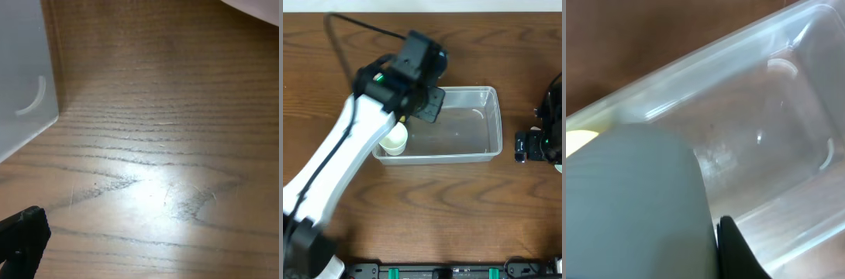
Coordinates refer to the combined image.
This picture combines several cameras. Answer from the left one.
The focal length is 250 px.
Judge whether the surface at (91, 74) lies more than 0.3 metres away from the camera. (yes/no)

No.

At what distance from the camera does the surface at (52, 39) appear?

18.4 centimetres.

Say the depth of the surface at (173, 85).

17.8 centimetres.

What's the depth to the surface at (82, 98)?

19.4 centimetres.

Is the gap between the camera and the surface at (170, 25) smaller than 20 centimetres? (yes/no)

Yes.

